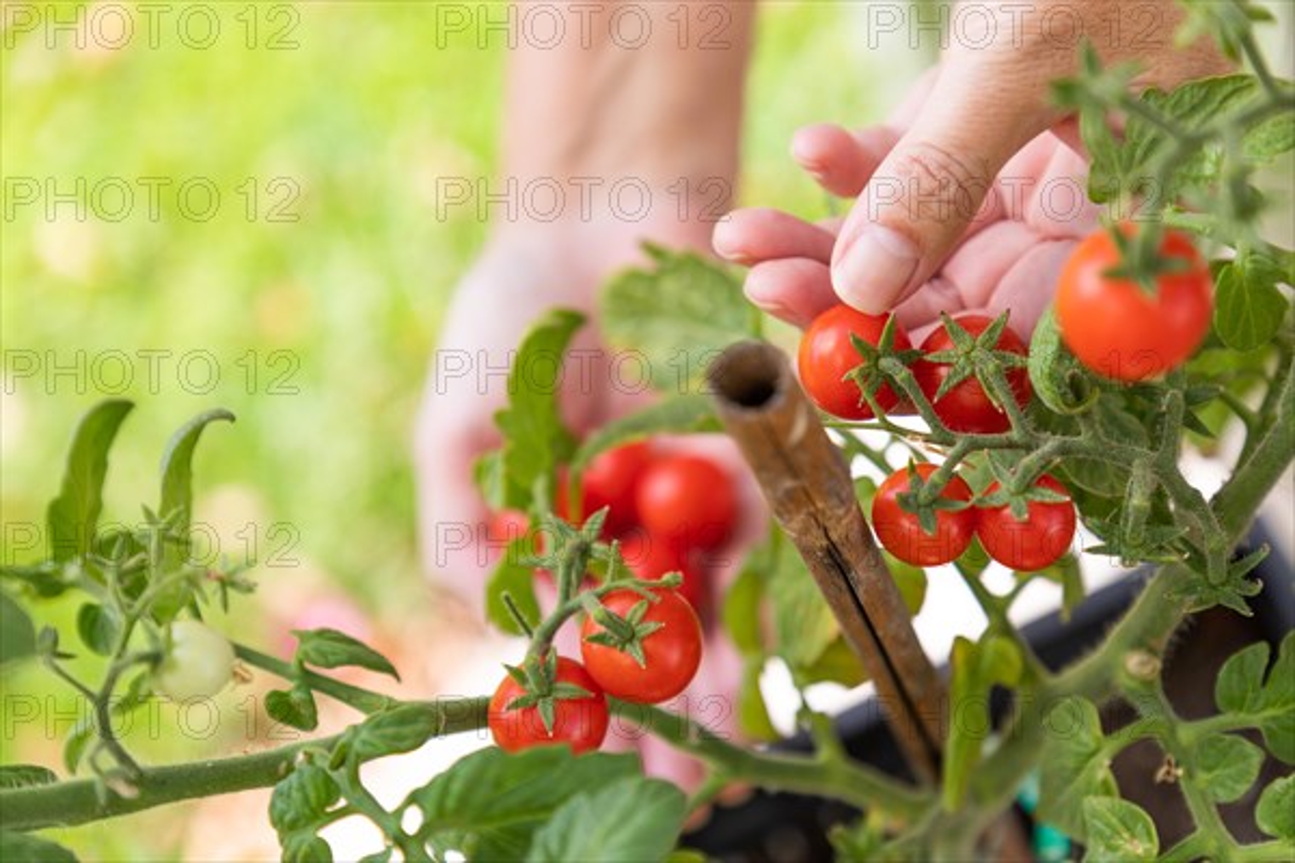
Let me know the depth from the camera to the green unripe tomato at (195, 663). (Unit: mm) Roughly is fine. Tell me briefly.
That's 491 mm.
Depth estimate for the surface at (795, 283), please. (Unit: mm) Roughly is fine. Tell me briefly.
It's 595 mm away.
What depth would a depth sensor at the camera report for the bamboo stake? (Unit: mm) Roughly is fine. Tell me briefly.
The camera is 493 mm from the bamboo stake.
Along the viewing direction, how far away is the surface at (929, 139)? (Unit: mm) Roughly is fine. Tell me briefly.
Looks like 557 mm.
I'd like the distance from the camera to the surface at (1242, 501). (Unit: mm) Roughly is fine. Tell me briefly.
About 544 mm from the camera.
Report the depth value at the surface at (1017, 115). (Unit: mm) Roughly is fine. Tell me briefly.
552 mm from the camera.
